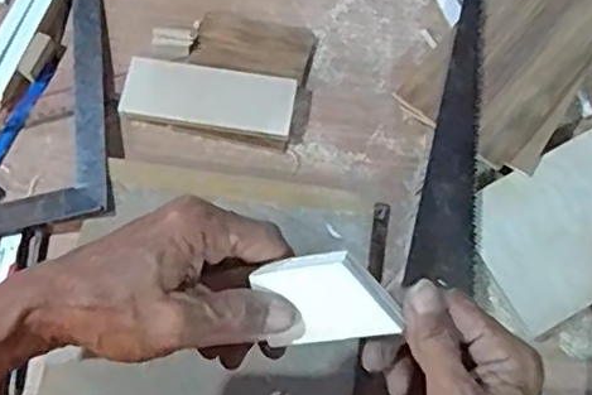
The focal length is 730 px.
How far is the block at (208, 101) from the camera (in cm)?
63.5
